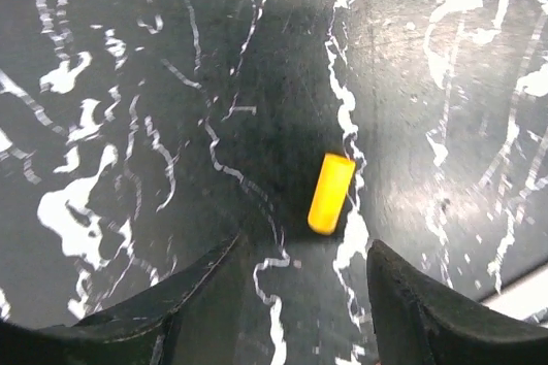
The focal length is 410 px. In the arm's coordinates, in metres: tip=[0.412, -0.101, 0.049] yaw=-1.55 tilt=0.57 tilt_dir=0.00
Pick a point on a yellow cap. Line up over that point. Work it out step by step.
Yellow cap: at (336, 170)
Going straight down, the gripper lands at: (305, 221)
Error right in the image ≈ 0.012 m
Error up in the image ≈ 0.024 m
Image right, in the arm's axes = (cos(yaw), sin(yaw)) = (cos(-1.55), sin(-1.55)) = (0.021, -1.000)
Image up, in the arm's axes = (-sin(yaw), cos(yaw)) = (1.000, 0.021)
Move = error right * image right + error up * image up = 0.012 * (0.021, -1.000) + 0.024 * (1.000, 0.021) = (0.024, -0.011) m
Target = tip + move = (0.412, -0.101) + (0.024, -0.011) = (0.436, -0.112) m
Distance to move = sqrt(0.024^2 + (-0.011)^2) = 0.026 m
Lined up before moving (within 0.02 m)? 0.026 >= 0.02, so no
